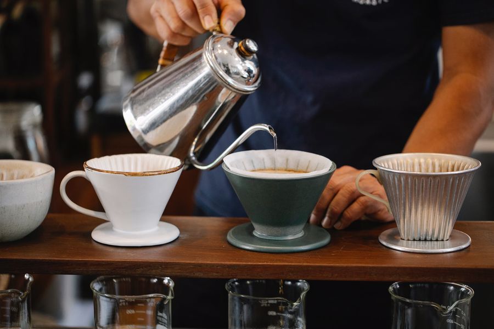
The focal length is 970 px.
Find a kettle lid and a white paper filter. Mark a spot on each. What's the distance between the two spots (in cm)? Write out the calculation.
Kettle lid: at (234, 62), depth ≈ 106.4 cm
White paper filter: at (276, 162), depth ≈ 105.3 cm
Gap across the image ≈ 11.9 cm
Depth gap = 106.4 - 105.3 = 1.1 cm
Straight-line distance = √(gap across the image² + depth gap²) = √(11.9² + 1.1²) = 12.0 cm
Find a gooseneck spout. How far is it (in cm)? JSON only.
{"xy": [229, 148], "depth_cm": 103.9}
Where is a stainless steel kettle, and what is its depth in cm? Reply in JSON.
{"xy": [195, 100], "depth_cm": 108.2}
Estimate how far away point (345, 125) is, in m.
1.36
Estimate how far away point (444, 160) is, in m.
1.03
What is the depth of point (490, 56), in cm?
126.8
